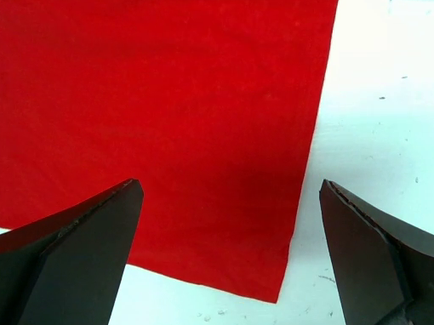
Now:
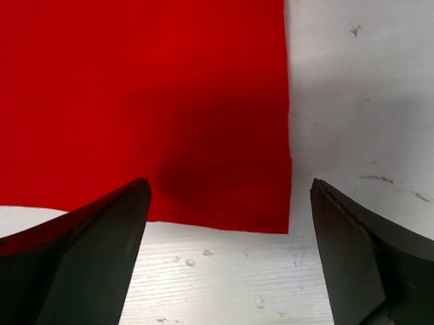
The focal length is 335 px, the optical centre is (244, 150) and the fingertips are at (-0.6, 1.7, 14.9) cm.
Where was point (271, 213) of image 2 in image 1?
[267, 280]
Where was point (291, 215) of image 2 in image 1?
[283, 283]
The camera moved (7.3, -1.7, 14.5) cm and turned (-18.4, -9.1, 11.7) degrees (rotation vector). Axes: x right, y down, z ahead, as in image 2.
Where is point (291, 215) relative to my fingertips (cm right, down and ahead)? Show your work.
Match in image 1: (283, 283)
Lens distortion: small
Corrected for the turn = (283, 283) rotated by (18.4, 9.1, -11.7) degrees = (349, 157)
Parallax in x = 349 - 291 = 58 px
Pixels from centre = 349 - 244 = 105 px
Depth = (focal length * move right - pixels from centre * move ahead) / parallax = (335 * 7.3 - 105 * 14.5) / 58 = (2445.5 - 1522.5) / 58 = 923 / 58 = 15.9 cm
Right of the camera = (x - centre x) * depth / focal length = (291 - 244) * 15.9 / 335 = 2.2 cm
Down from the camera = (y - centre y) * depth / focal length = (215 - 150) * 15.9 / 335 = 3.1 cm
Offset = (right, down, depth) - fingertips = (2.2, 3.1, 15.9) - (-0.6, 1.7, 14.9) = (2.8, 1.4, 1.0) cm
Between the fingers? maybe
